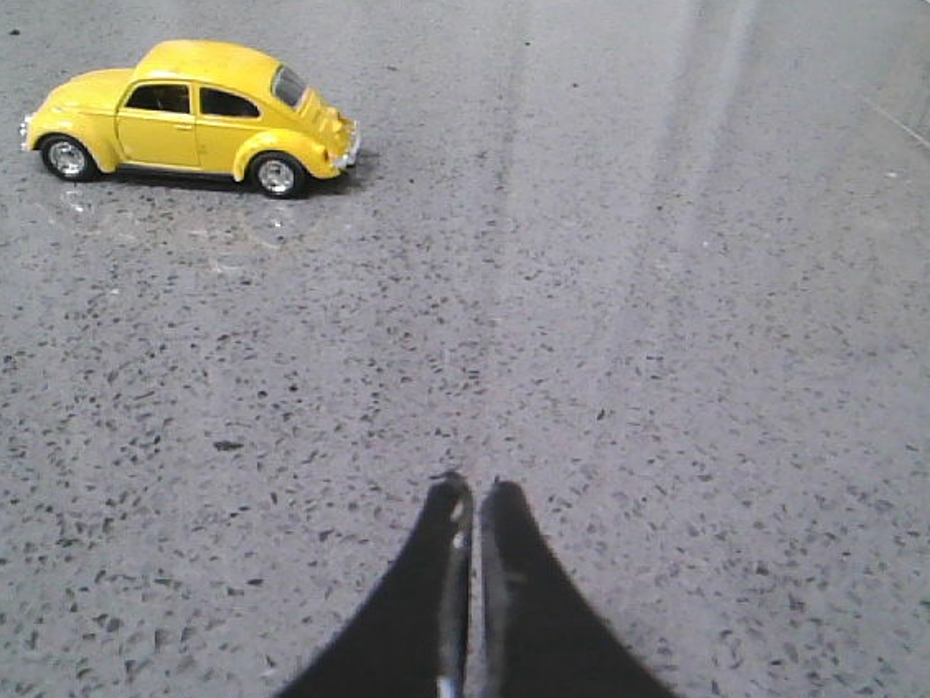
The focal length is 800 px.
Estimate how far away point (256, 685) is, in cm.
14.0
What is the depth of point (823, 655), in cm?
15.4
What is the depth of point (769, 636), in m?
0.156
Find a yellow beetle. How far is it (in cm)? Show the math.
Location: (206, 106)
Endpoints: (187, 171), (197, 40)
Size in the image = √((197 − 187)² + (171 − 40)²) = 131 px
Actual size ≈ 4.7 cm
Distance = focal length × actual size / size in the image = 800 × 4.7 / 131 = 28.7 cm
